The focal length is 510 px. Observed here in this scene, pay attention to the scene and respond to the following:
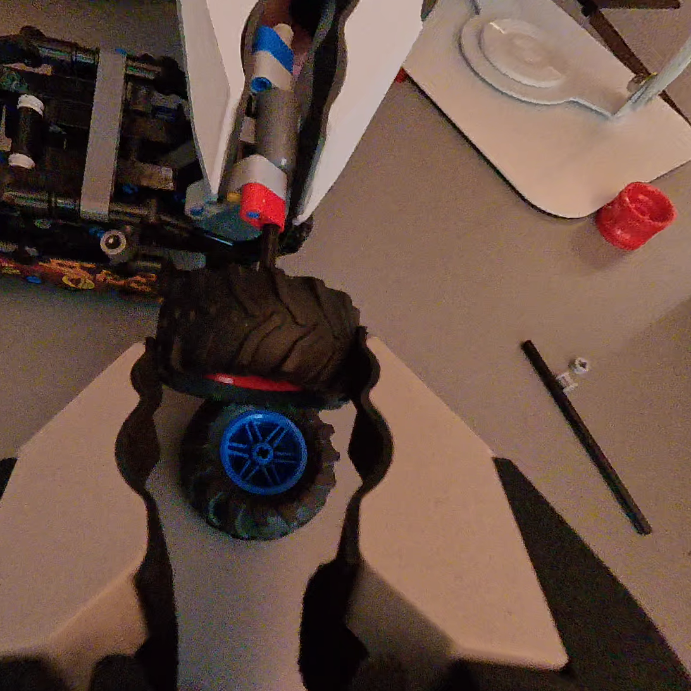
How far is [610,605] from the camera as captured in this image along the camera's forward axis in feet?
0.236

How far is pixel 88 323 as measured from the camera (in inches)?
7.63

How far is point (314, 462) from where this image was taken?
0.174 m

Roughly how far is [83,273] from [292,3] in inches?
4.73

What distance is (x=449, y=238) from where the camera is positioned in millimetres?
285

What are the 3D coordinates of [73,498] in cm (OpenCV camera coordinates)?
(-4.4, 2.5, 7.3)

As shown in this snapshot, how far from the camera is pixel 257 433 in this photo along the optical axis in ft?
0.574

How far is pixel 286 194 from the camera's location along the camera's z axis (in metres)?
0.151

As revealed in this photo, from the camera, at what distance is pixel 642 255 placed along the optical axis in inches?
12.92

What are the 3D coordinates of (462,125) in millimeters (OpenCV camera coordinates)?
(63, -126, 331)

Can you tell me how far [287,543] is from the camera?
180 millimetres

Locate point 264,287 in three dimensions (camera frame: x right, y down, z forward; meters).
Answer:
(-0.020, -0.013, 0.119)

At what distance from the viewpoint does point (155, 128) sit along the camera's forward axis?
16.2cm
